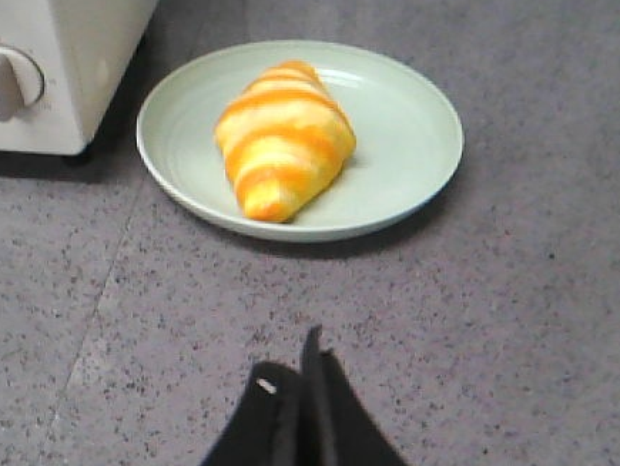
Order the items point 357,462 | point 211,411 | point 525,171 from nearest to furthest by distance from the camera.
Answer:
point 357,462
point 211,411
point 525,171

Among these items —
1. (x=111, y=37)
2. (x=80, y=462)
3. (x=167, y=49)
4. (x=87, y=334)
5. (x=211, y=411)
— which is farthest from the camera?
(x=167, y=49)

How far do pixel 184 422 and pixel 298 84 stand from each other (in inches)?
8.02

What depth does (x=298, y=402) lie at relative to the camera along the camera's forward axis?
3.81 inches

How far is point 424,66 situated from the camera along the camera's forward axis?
1.752 ft

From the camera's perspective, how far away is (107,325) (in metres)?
0.342

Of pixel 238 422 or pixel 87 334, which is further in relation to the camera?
pixel 87 334

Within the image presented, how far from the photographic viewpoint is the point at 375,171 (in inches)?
16.91

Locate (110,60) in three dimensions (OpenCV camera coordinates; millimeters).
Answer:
(-120, -104, 418)

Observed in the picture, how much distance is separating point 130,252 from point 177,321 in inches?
2.18

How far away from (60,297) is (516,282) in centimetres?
23.7

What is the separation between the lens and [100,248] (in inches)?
14.90

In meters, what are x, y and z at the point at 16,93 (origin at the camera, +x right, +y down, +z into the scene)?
(-0.150, -0.071, 0.354)

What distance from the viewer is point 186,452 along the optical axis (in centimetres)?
29.7

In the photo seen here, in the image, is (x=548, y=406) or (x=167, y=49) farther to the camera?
(x=167, y=49)

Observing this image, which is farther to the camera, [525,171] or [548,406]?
[525,171]

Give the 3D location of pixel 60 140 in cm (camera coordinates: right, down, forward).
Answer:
(-13.9, -5.2, 38.6)

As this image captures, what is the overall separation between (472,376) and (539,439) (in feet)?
0.127

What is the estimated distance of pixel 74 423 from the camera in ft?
0.995

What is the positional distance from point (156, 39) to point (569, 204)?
1.078ft

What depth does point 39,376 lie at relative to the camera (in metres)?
0.319

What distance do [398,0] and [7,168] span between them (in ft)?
1.189

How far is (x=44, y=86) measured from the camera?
1.182 feet
